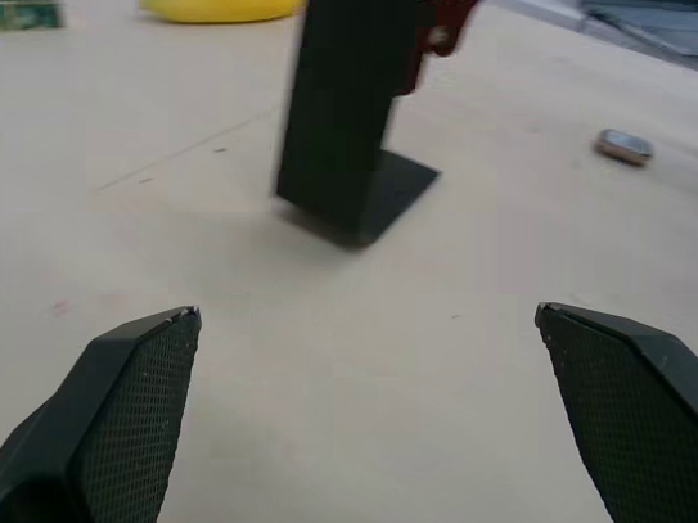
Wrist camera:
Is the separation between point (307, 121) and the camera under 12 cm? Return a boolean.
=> False
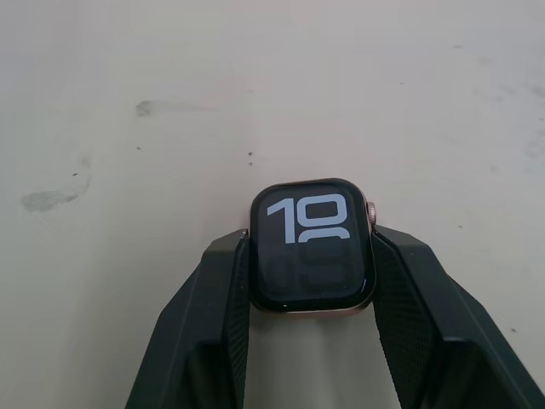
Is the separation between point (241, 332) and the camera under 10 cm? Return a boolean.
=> True
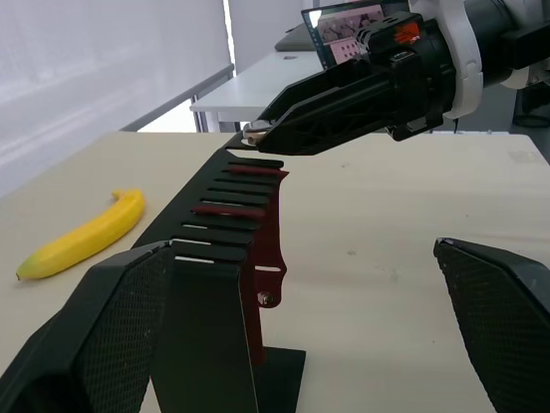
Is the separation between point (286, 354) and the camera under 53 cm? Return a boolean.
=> True
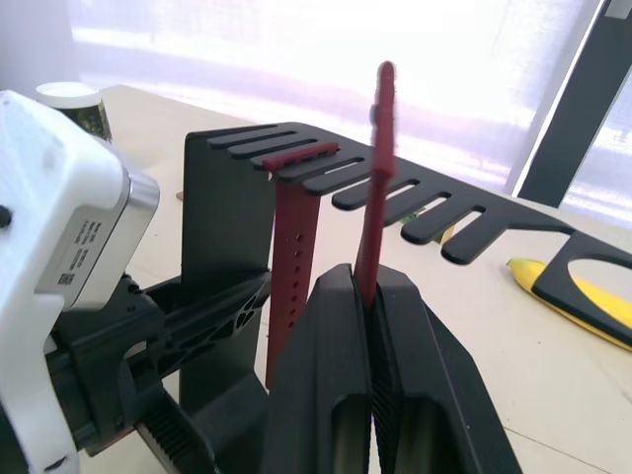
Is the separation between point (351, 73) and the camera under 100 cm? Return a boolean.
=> True
